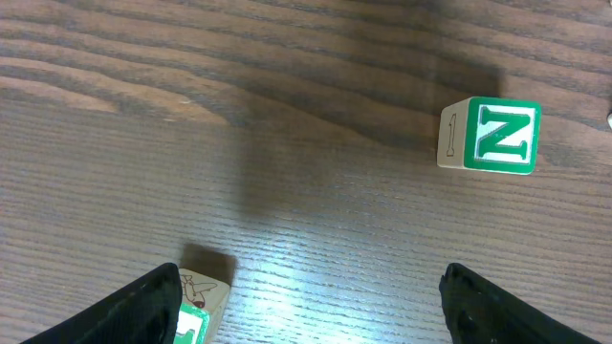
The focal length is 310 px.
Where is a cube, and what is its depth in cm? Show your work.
Pixel: (490, 125)
Opposite edges: (486, 170), (492, 98)
Apparent size = sqrt((492 - 486)**2 + (170 - 98)**2) = 72 px
Real size ~ 2.9 cm
Depth = focal length * real size / apparent size = 310 * 2.9 / 72 = 12.5 cm
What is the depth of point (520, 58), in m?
0.151
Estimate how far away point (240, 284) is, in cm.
16.3
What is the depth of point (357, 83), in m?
0.155
